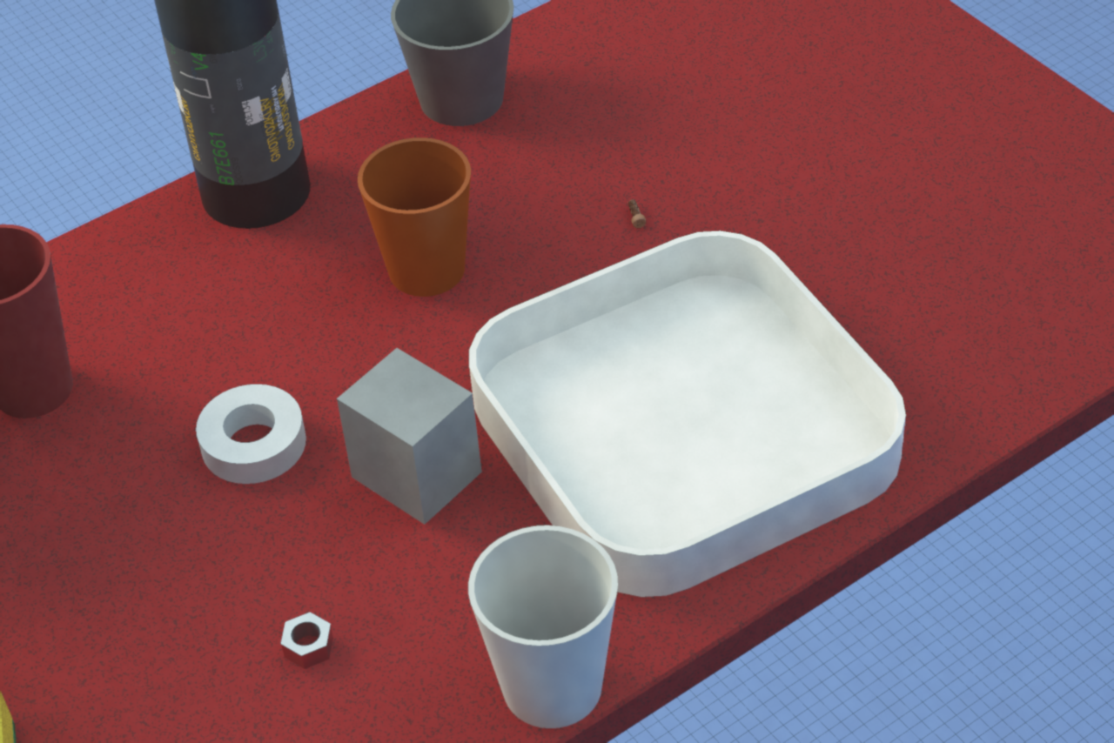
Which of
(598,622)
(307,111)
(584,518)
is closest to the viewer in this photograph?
(598,622)

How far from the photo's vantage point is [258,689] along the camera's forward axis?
1.169 metres

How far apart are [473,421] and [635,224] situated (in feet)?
0.777

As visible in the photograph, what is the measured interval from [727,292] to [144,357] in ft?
1.241

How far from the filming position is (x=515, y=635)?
45.55 inches

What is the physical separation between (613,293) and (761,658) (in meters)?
1.030

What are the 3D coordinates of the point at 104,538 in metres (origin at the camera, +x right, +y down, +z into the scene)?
(-0.269, 0.100, 1.249)

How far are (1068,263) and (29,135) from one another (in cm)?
194.2

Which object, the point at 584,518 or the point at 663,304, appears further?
the point at 663,304

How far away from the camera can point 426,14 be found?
1.491 meters

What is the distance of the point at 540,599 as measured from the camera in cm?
115.0

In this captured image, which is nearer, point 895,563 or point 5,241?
point 5,241

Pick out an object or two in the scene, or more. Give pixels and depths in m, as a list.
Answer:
- nut [301, 631]: 1.188 m

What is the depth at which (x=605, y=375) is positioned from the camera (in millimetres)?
1314

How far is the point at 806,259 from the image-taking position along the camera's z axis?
4.529 ft

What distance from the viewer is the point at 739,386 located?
4.272ft

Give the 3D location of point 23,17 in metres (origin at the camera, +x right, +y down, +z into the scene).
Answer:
(-0.801, -0.531, 3.147)

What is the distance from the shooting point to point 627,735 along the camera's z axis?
7.312 ft
